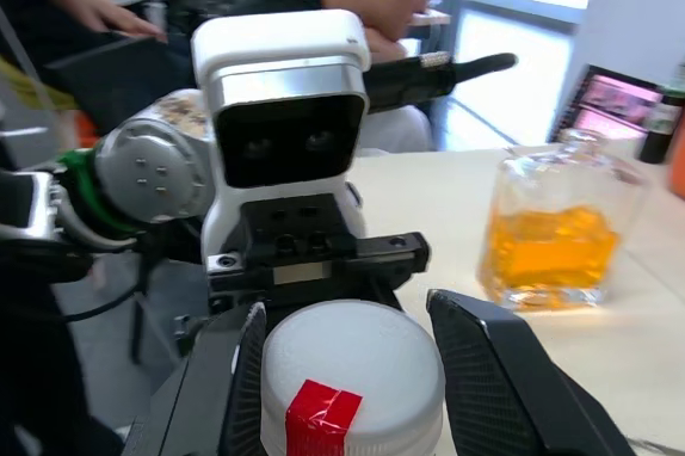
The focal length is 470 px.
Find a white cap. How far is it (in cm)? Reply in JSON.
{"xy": [365, 350], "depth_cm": 9.0}
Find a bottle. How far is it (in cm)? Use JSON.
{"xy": [352, 371], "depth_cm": 8.6}
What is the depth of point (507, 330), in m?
0.074
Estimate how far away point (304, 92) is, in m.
0.115
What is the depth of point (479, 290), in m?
0.415
